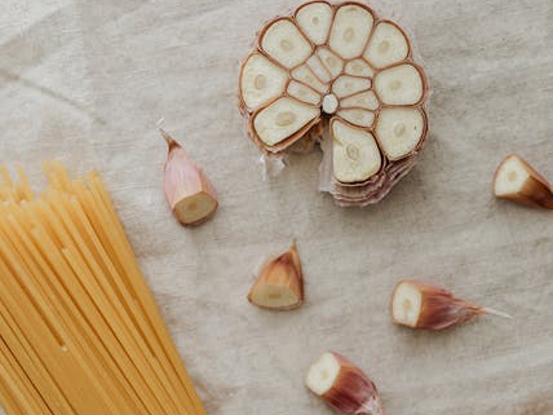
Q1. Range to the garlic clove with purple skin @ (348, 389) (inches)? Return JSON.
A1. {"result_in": 17}

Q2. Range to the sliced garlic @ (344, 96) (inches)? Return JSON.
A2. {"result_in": 16}

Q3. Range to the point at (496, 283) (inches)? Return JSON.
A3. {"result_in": 17}

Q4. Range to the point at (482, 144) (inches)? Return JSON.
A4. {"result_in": 17}

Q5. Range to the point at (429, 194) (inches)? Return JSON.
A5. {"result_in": 17}

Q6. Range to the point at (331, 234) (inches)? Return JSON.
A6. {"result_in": 17}

